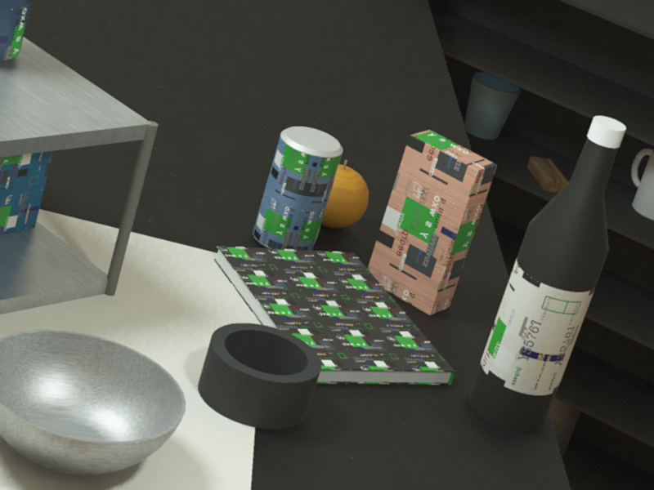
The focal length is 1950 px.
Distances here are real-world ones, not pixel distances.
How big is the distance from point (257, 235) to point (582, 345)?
1.41 metres

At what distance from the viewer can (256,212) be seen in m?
2.10

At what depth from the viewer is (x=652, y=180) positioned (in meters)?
3.09

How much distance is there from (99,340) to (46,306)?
0.17 m

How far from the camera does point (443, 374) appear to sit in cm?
185.4

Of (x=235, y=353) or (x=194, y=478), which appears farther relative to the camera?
(x=235, y=353)

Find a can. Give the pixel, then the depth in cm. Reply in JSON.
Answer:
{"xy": [297, 189], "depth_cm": 198.6}

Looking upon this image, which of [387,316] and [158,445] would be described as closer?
[158,445]

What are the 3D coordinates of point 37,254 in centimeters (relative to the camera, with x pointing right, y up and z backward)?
(-27.3, -0.9, -183.6)

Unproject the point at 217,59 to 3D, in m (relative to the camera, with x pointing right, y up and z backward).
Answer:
(-0.140, 0.238, -2.496)

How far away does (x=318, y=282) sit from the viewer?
6.390 ft

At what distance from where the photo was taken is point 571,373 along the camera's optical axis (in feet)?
10.63

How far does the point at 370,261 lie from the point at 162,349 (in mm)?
323

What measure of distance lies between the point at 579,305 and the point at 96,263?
0.47 metres

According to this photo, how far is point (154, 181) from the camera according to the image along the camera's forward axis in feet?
6.89

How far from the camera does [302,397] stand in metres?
1.70

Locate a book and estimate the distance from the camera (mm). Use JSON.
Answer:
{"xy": [334, 314], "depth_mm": 1892}

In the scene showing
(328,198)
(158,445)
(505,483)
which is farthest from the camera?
(328,198)

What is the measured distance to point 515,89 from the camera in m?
3.24
